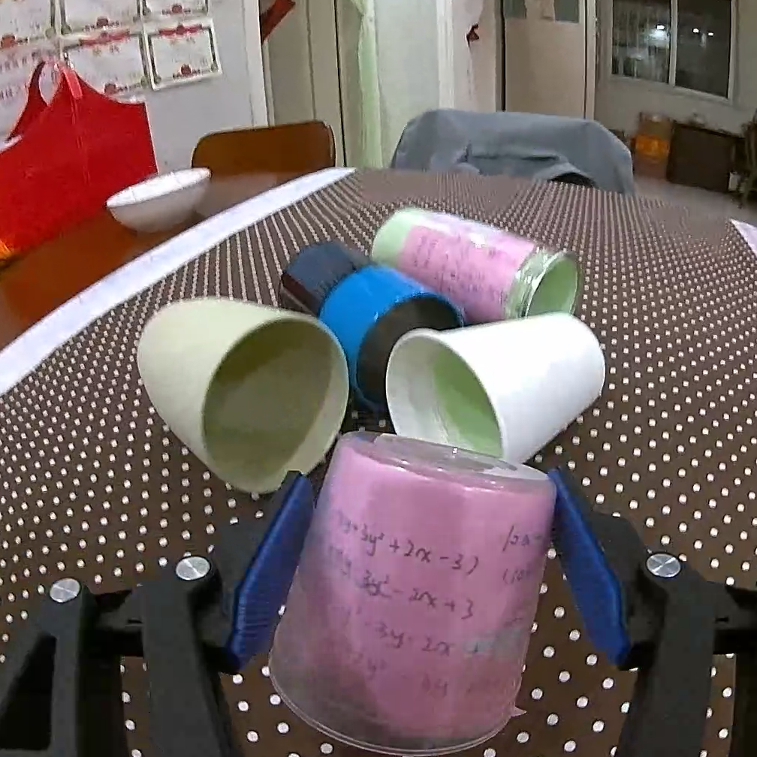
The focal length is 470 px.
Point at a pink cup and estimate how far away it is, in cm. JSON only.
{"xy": [402, 639], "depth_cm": 8.4}
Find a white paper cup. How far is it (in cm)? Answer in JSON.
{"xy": [493, 388], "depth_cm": 16.3}
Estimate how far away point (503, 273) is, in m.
0.256
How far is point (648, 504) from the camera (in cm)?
18.8
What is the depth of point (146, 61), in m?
0.894
